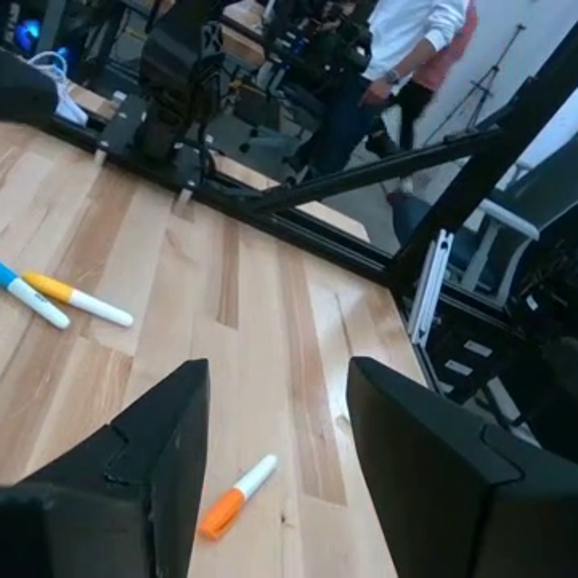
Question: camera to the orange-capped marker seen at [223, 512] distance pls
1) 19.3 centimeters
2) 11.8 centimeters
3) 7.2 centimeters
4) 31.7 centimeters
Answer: 4) 31.7 centimeters

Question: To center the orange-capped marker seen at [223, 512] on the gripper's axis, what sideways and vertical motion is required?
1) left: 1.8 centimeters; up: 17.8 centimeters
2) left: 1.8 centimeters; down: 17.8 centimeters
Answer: 2) left: 1.8 centimeters; down: 17.8 centimeters

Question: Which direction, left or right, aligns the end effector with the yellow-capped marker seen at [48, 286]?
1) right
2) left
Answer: 2) left

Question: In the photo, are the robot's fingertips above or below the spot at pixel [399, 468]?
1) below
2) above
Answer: 2) above

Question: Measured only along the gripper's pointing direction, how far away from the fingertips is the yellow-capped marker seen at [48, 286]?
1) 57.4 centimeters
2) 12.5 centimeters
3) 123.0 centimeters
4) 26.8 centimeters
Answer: 4) 26.8 centimeters

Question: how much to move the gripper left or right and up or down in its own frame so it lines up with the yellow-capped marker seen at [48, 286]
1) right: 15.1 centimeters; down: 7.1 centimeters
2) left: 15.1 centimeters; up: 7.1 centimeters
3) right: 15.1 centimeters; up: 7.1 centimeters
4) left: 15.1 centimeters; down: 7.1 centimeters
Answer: 4) left: 15.1 centimeters; down: 7.1 centimeters

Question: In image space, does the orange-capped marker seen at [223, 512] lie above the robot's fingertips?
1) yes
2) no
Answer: 2) no

